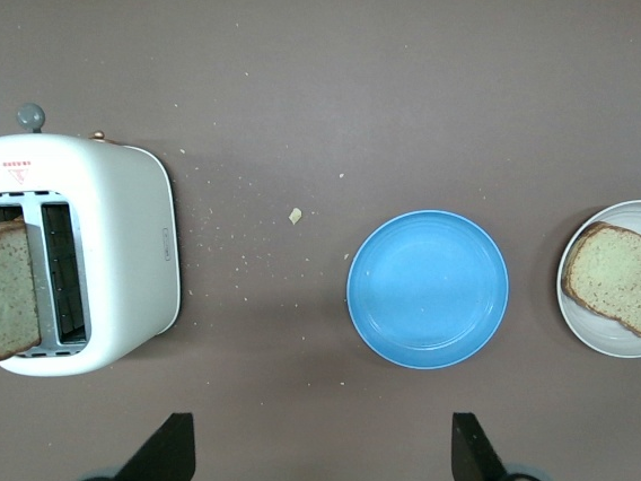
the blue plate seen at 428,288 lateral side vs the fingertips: right
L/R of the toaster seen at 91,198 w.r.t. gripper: left
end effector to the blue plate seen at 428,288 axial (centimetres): 38.9
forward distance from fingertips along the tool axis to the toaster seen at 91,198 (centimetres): 22.6
